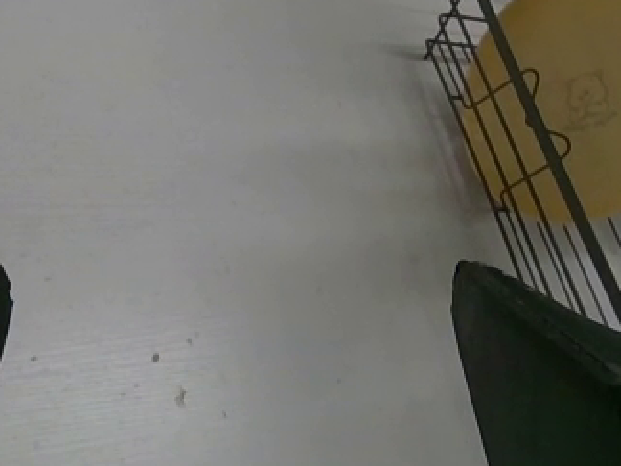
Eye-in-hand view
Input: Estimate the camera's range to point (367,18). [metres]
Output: It's about 0.675 m away.
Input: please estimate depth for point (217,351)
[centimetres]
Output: It's about 46.1 cm away.
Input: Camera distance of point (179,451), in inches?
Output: Approximately 16.7 in.
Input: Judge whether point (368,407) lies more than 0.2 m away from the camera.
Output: Yes
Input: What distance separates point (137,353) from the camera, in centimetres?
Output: Somewhere near 43.5 cm.
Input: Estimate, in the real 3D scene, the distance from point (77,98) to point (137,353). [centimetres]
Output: Best guess: 17.8 cm.
